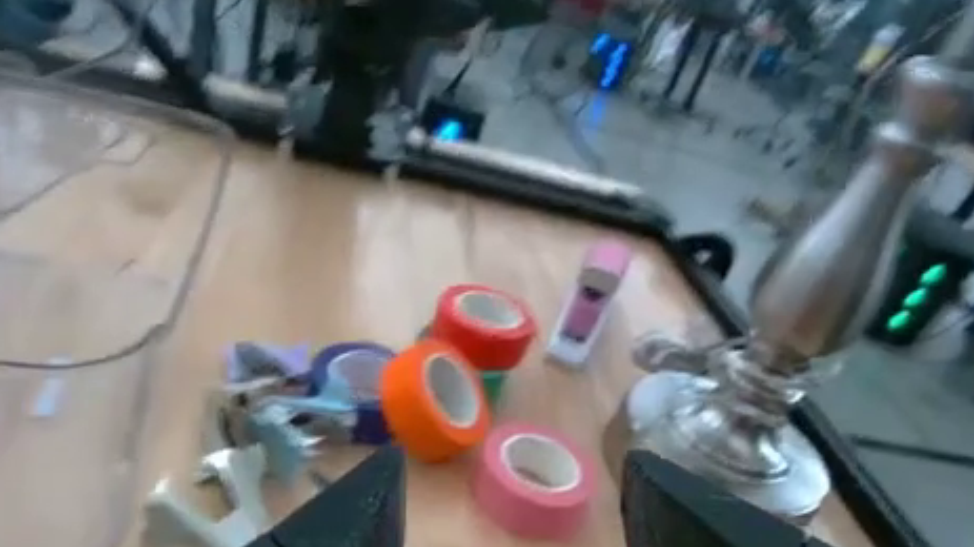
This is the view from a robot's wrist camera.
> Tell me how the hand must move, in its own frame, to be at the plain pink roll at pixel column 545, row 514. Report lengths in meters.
Right: 0.033 meters, down: 0.130 meters, forward: 0.190 meters
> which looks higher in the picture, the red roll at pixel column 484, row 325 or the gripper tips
The red roll at pixel column 484, row 325
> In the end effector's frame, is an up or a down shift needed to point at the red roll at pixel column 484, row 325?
Down
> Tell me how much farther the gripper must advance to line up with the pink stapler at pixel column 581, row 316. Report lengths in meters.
0.368 meters
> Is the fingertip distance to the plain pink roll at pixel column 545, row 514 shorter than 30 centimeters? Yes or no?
Yes
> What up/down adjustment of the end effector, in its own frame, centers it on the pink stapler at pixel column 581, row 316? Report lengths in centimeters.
Down: 8.2 centimeters
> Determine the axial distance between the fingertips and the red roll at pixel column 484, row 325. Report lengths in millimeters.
292 millimeters
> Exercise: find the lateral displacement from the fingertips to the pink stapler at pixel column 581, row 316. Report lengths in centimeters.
Right: 7.8 centimeters
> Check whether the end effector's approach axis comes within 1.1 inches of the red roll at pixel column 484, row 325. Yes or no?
No
